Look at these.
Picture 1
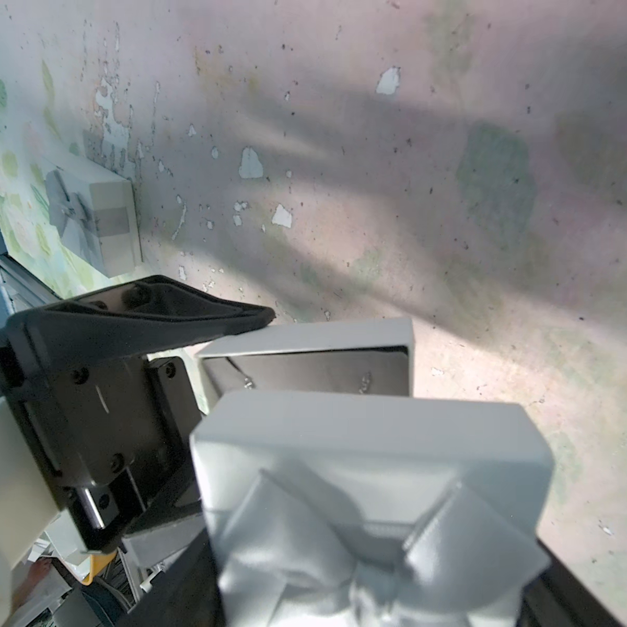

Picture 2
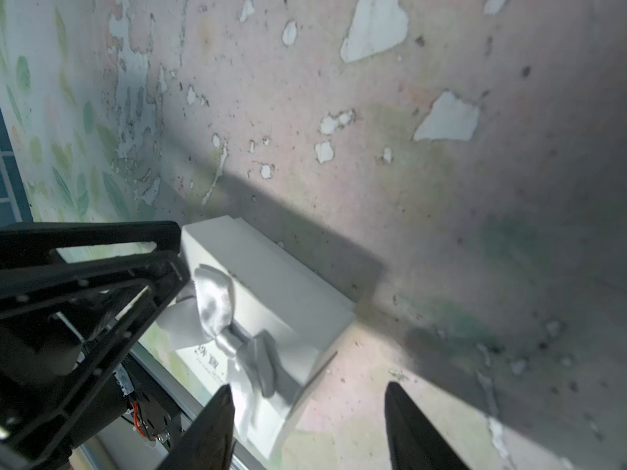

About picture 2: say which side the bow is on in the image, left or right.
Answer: left
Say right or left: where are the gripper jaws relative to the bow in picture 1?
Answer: left
